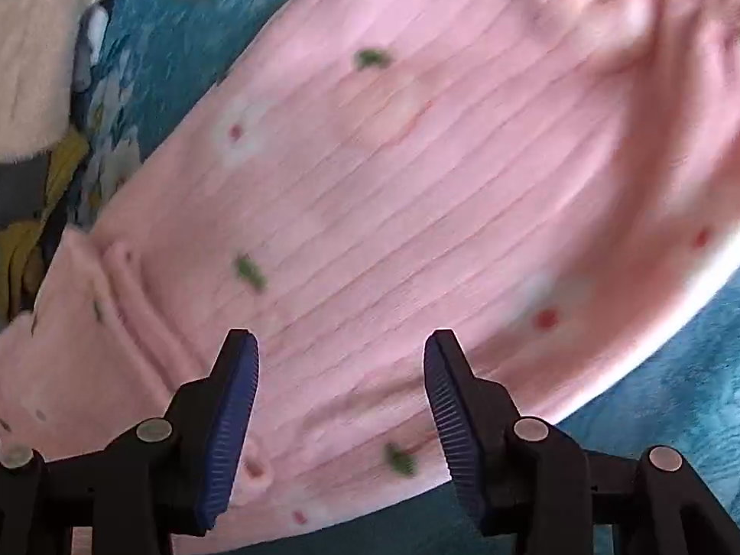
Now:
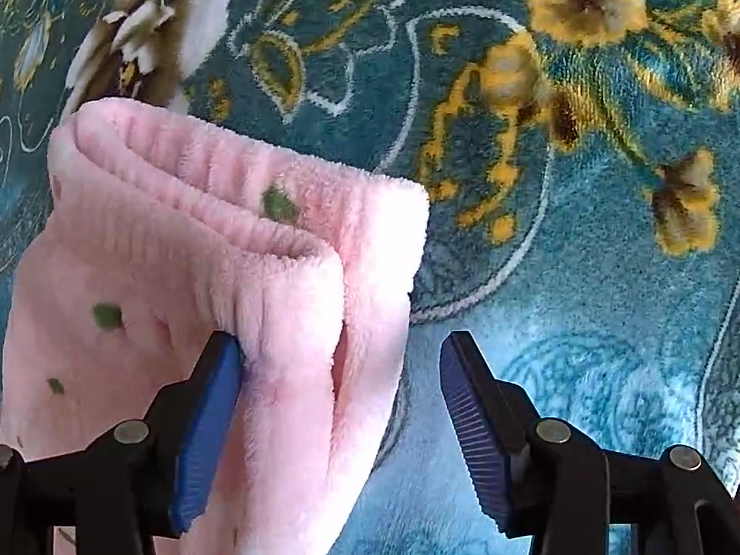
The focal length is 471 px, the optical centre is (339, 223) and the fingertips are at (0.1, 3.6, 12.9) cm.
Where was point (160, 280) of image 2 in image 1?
out of view
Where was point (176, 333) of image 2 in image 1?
[674, 18]
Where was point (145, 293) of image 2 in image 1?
out of view
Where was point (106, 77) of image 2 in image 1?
out of view
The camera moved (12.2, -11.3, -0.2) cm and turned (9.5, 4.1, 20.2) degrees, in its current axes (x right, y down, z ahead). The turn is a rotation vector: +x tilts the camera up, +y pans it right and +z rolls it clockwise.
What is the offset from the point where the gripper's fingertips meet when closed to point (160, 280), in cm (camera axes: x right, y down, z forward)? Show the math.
In image 1: out of view, so can't triangulate
Depth: about 13.7 cm
Right of the camera: about -5.5 cm
Down from the camera: about 1.8 cm
From the fingertips = (right, down, depth) - fingertips = (-5.5, 1.8, 13.7) - (0.1, 3.6, 12.9) = (-5.6, -1.8, 0.8) cm
Is that point where the fingertips would close? no
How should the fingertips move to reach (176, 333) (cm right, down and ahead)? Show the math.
In image 1: (674, 18)
Lens distortion: too large to triangulate
Depth: about 14.0 cm
Right of the camera: about -5.1 cm
Down from the camera: about 3.5 cm
From the fingertips = (right, down, depth) - fingertips = (-5.1, 3.5, 14.0) - (0.1, 3.6, 12.9) = (-5.2, -0.1, 1.1) cm
Is that point where the fingertips would close? no
